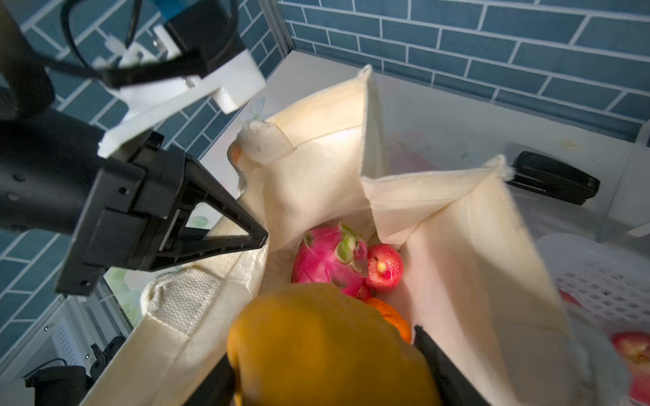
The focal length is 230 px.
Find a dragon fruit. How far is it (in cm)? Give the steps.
Location: (332, 251)
Endpoints: (298, 248), (367, 265)
Span in pixels = sqrt((367 - 298)^2 + (265 - 248)^2) = 71 px
Physical span: about 7.9 cm
Depth = focal length * physical span / span in pixels = 230 * 7.9 / 71 = 25.6 cm
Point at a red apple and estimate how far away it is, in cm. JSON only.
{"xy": [384, 260], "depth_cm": 29.5}
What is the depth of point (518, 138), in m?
0.390
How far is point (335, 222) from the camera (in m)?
0.266
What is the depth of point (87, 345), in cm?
44.2
